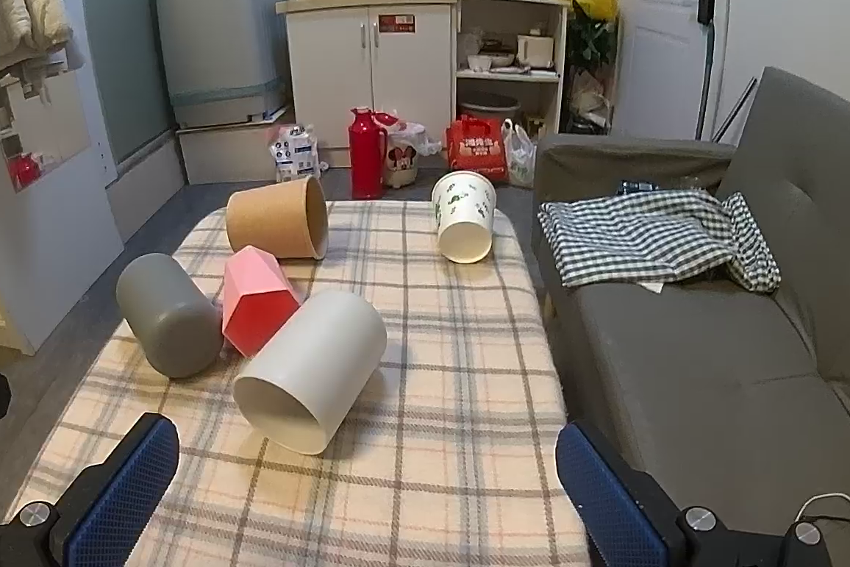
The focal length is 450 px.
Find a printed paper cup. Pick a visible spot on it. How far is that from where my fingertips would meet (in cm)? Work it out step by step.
Where the fingertips would meet: at (374, 412), depth ≈ 12.9 cm
Printed paper cup: at (466, 225), depth ≈ 43.1 cm
Ahead = object depth - fingertip depth = 43.1 - 12.9 = 30.2 cm
Right of the fingertips ≈ 9.2 cm
Down from the fingertips ≈ -9.7 cm
Distance = √(ahead² + right² + down²) = √(30.2² + 9.2² + (-9.7)²) = 33.0 cm
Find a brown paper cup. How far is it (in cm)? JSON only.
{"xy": [279, 229], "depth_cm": 43.0}
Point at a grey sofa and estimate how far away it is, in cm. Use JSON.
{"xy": [738, 354], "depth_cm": 57.4}
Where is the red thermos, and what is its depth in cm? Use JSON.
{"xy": [367, 155], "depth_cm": 166.8}
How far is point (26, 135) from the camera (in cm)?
100.2
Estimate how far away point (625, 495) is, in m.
0.073
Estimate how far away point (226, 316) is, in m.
0.341
